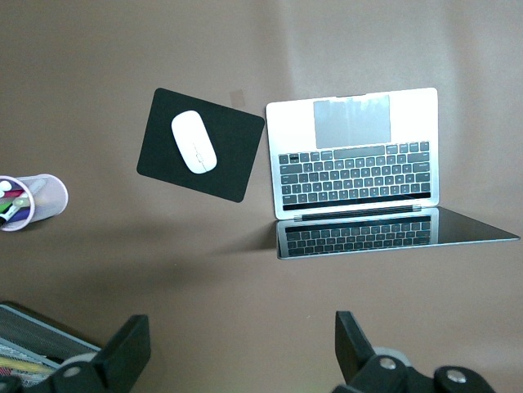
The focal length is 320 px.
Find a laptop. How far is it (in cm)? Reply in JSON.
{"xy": [355, 172], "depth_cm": 57.4}
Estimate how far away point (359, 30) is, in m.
0.546
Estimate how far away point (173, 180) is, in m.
0.589
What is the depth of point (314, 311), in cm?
61.9
